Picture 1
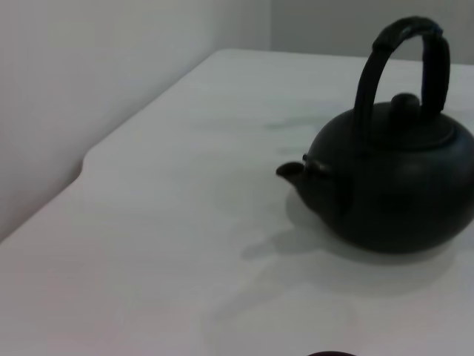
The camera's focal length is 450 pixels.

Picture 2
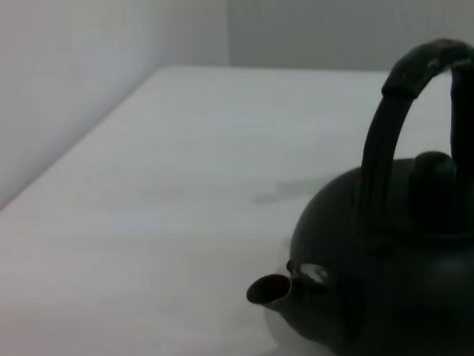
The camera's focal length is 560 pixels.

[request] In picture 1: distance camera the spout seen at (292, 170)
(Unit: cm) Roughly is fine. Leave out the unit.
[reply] 30
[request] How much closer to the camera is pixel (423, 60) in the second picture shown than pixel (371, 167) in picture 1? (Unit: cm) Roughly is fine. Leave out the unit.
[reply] 6
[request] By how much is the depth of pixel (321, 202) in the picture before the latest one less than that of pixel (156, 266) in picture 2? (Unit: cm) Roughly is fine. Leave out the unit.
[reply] 7
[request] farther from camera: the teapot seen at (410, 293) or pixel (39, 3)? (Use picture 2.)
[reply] pixel (39, 3)
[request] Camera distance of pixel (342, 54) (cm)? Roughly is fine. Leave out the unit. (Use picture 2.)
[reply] 95
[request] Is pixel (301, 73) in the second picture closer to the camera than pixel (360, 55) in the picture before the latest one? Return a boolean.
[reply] True
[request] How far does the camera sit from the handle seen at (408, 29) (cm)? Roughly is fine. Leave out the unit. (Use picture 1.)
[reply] 31
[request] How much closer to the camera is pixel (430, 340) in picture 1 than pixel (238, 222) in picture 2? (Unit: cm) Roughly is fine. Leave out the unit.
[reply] 15
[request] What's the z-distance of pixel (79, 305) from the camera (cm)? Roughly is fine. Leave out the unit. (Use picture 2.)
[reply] 36
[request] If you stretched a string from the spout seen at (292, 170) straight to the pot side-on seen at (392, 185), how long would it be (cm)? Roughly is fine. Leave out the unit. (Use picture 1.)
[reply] 7
